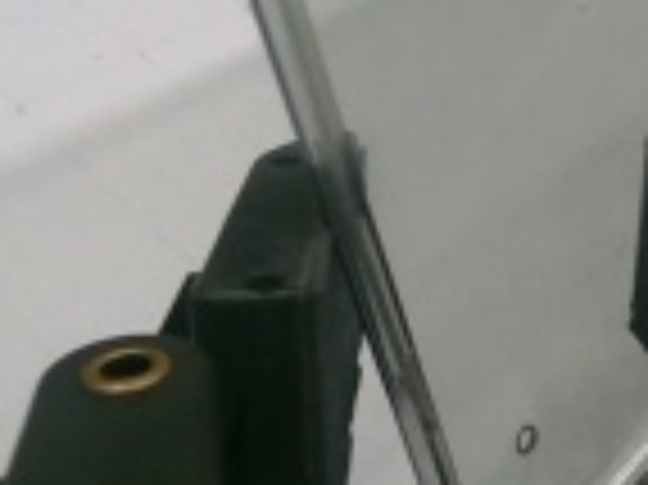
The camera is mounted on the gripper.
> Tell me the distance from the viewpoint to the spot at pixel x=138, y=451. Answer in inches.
The camera is 2.5 in from the spot at pixel x=138, y=451.
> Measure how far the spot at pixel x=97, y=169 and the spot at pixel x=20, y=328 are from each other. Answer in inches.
Best guess: 1.6 in.
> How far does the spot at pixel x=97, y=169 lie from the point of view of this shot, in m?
The depth is 0.202 m.
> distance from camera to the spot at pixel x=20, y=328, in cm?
Its depth is about 17.6 cm.
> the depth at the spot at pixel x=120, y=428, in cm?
It's roughly 6.6 cm from the lens.
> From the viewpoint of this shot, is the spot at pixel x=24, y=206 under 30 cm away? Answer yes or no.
Yes.
